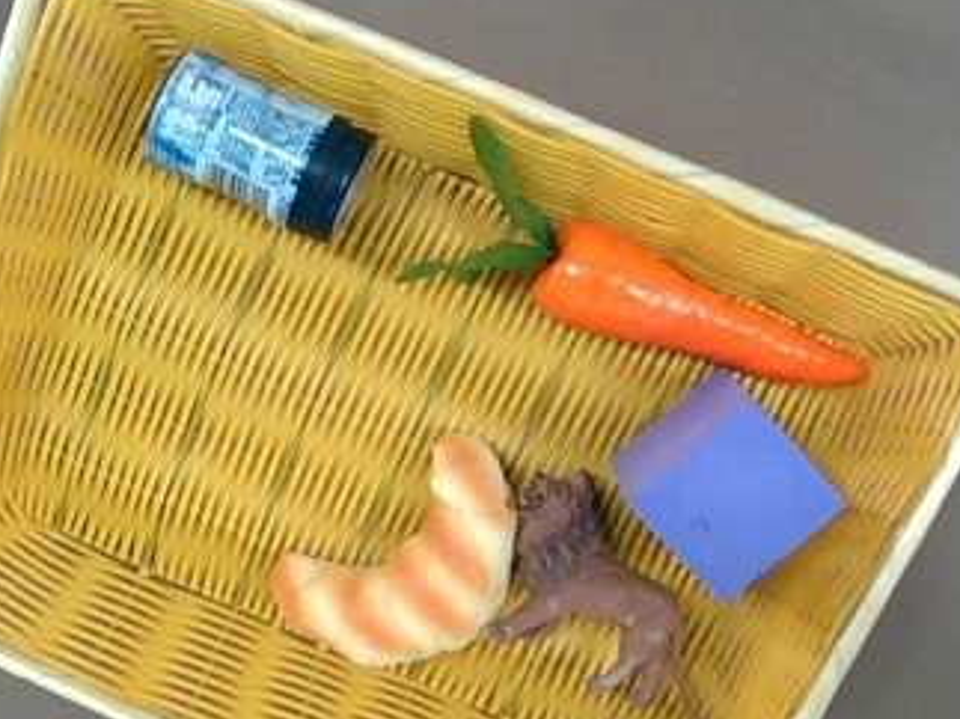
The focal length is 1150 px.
If a report wrongly lists one of the purple block at (717, 473) or the yellow basket at (161, 393) as the larger, which one does it list?
a. the yellow basket
b. the purple block
b.
To describe the yellow basket at (161, 393) compared to the purple block at (717, 473) in real life, which word is inaccurate, smaller or bigger?
a. bigger
b. smaller
b.
Which side should I shove the yellow basket at (161, 393) from, right or left, so it slides out of the frame across the more distant side edge?
a. left
b. right
a.
